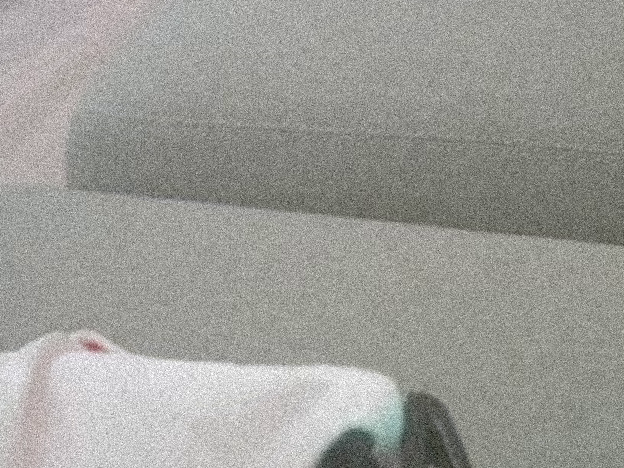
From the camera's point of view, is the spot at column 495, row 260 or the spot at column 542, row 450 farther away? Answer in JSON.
{"value": "spot at column 495, row 260"}

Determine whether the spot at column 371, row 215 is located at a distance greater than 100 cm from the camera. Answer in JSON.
{"value": false}

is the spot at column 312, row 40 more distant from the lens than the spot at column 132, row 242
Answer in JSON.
{"value": true}

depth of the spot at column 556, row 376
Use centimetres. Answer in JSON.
{"value_cm": 24.3}

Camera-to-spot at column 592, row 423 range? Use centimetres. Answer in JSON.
{"value_cm": 22.3}

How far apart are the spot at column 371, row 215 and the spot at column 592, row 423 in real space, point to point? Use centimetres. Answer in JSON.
{"value_cm": 28.9}

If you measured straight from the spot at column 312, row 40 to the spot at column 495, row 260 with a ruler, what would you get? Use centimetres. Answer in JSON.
{"value_cm": 30.0}

